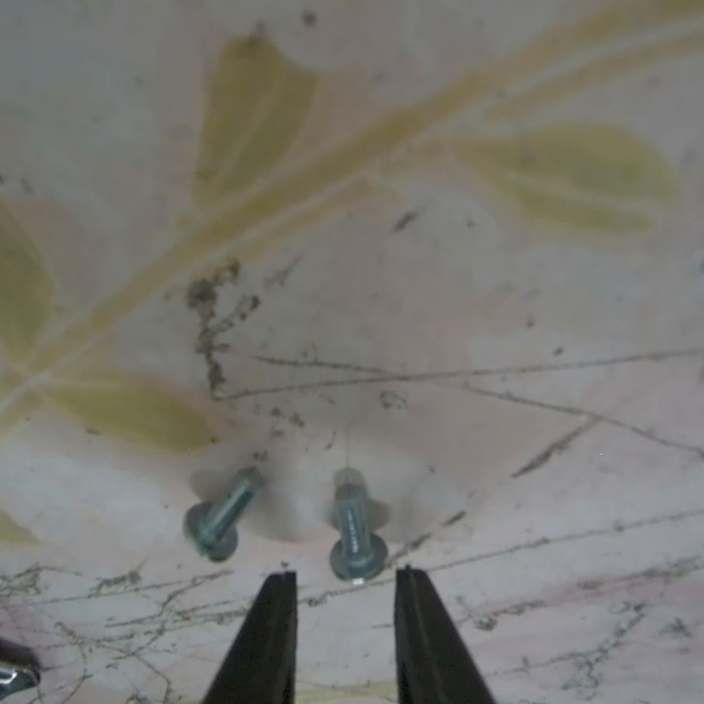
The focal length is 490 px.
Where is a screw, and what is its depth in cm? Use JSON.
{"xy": [358, 554], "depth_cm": 9.4}
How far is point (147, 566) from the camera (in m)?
0.111
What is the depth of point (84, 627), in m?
0.125
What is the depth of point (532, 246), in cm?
7.0
